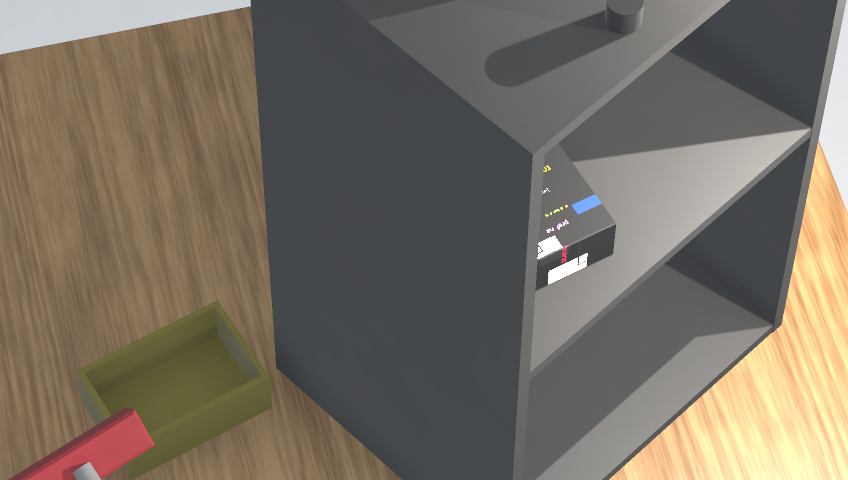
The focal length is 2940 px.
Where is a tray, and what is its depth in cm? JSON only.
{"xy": [179, 384], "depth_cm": 215.6}
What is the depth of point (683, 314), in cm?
218.3
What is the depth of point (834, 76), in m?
3.412
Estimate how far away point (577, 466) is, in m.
2.111
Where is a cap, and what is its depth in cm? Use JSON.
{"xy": [624, 15], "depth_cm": 168.4}
